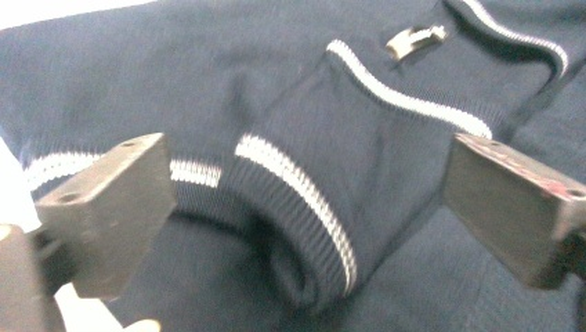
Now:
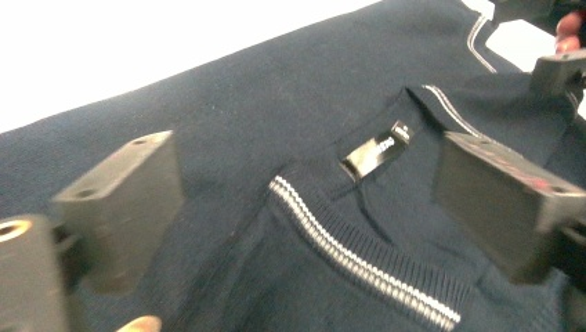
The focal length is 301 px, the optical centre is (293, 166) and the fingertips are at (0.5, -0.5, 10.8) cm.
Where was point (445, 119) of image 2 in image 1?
[478, 25]
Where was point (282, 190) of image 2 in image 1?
[339, 48]
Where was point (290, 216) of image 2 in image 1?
[344, 70]
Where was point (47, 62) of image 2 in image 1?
out of view
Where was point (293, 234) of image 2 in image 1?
[347, 79]
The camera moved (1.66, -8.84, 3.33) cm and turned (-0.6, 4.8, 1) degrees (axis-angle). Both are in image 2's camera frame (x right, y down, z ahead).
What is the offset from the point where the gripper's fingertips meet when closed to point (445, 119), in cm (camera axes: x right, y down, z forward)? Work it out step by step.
Same point in image 1: (478, 25)
Lens distortion: small
Corrected for the turn = (478, 25) rotated by (0.6, -4.8, -1) degrees = (443, 25)
Parallax in y = 25 − 119 = -94 px
Pixels from centre = 25 − 166 = -141 px
Depth = (focal length × move down − pixels from centre × move ahead) ÷ parallax = (301 × (-8.84) − (-141) × 3.33) ÷ (-94) = (-2660.84 − (-469.53)) ÷ (-94) = -2191.31 ÷ (-94) = 23.3 cm
Right of the camera = (x − centre x) × depth ÷ focal length = (445 − 293) × 23.3 ÷ 301 = 11.8 cm
Down from the camera = (y − centre y) × depth ÷ focal length = (119 − 166) × 23.3 ÷ 301 = -3.6 cm
From the fingertips = (right, down, depth) − fingertips = (11.8, -3.6, 23.3) − (0.5, -0.5, 10.8) = (11.3, -3.1, 12.5) cm
Between the fingers? no
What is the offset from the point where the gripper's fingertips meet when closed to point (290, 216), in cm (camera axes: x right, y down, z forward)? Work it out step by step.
Same point in image 1: (344, 70)
Lens distortion: small
Corrected for the turn = (344, 70) rotated by (0.6, -4.8, -1) degrees = (317, 67)
Parallax in y = 67 − 216 = -149 px
Pixels from centre = 67 − 166 = -99 px
Depth = (focal length × move down − pixels from centre × move ahead) ÷ parallax = (301 × (-8.84) − (-99) × 3.33) ÷ (-149) = (-2660.84 − (-329.67)) ÷ (-149) = -2331.17 ÷ (-149) = 15.6 cm
Right of the camera = (x − centre x) × depth ÷ focal length = (290 − 293) × 15.6 ÷ 301 = -0.2 cm
Down from the camera = (y − centre y) × depth ÷ focal length = (216 − 166) × 15.6 ÷ 301 = 2.6 cm
From the fingertips = (right, down, depth) − fingertips = (-0.2, 2.6, 15.6) − (0.5, -0.5, 10.8) = (-0.7, 3.1, 4.8) cm
Between the fingers? no
